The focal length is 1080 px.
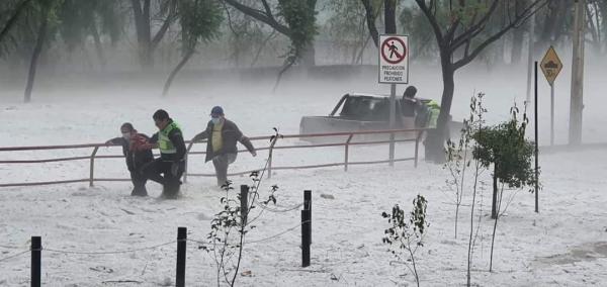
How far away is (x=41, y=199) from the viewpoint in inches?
630

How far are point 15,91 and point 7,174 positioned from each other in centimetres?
2733

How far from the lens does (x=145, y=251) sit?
12164 millimetres

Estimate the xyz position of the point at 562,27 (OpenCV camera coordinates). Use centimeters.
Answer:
(1409, -629, 5872)

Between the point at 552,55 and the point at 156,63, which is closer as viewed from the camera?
the point at 552,55

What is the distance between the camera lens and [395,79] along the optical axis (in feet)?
71.9

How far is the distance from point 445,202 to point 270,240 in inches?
183

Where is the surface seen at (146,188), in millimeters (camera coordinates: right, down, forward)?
(-2555, 731, 17562)

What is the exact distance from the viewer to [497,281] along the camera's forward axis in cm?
1110

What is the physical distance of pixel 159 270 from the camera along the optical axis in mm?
11188

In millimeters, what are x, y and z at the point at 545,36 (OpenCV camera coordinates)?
(11850, -5220, 52875)

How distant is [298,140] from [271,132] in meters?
4.32

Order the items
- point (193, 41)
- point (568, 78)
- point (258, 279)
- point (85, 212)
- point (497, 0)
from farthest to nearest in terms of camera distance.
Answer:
1. point (568, 78)
2. point (193, 41)
3. point (497, 0)
4. point (85, 212)
5. point (258, 279)

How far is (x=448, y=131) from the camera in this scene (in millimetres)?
25422

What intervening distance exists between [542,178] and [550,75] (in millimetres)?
6382

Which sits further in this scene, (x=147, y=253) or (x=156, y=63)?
(x=156, y=63)

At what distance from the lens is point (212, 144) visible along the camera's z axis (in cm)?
1764

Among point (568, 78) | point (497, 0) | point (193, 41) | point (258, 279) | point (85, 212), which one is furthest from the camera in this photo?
point (568, 78)

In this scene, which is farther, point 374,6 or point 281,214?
point 374,6

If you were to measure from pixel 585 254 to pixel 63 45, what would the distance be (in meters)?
52.5

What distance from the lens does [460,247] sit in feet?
42.5

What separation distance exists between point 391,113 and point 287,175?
11.6ft

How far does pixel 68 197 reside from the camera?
53.4 ft
